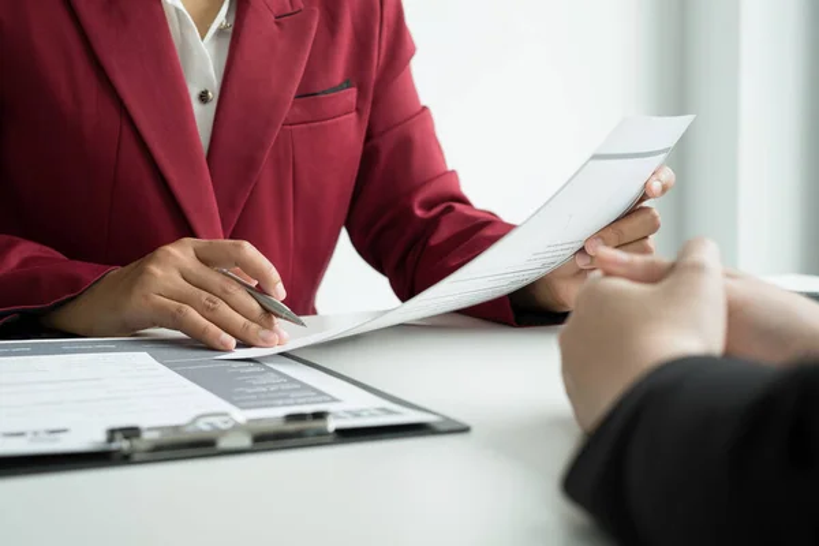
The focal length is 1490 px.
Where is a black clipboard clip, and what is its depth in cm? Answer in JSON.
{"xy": [216, 436], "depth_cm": 58.9}
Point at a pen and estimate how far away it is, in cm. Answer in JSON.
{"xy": [266, 300], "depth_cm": 80.6}
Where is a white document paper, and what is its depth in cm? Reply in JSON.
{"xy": [533, 235], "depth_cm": 73.6}
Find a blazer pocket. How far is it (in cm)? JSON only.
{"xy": [322, 105], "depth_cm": 111.6}
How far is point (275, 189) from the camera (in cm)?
110.7
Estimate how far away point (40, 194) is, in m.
1.052
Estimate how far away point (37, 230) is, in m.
1.065
